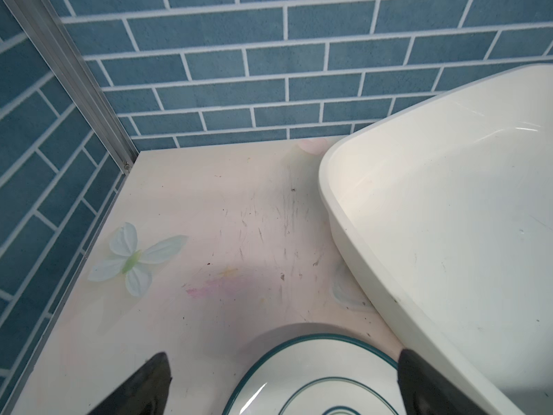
When the point at 395,175 and the bin at 463,215 are compared by camera distance, the farther is the point at 395,175.
The 3D distance between the point at 18,260 and the bin at 463,215 comes to 21.5 inches.
The distance between the lens and the point at 18,260 is 11.1 inches.
From the lens, the point at 491,250 is about 9.9 inches away.
The point at 484,190 lies at roughly 12.2 inches from the camera.
The distance between the lens and the point at 531,320 is 8.1 inches.
The range from the camera to the point at 138,204 is 14.2 inches.
The point at 178,338 appears at a camera distance of 9.0 inches.
